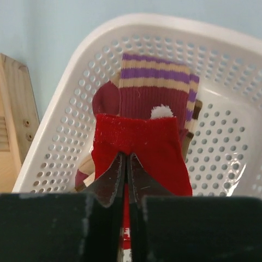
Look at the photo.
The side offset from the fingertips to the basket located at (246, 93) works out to 5 in to the right.
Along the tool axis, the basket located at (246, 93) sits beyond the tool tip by 4 in.
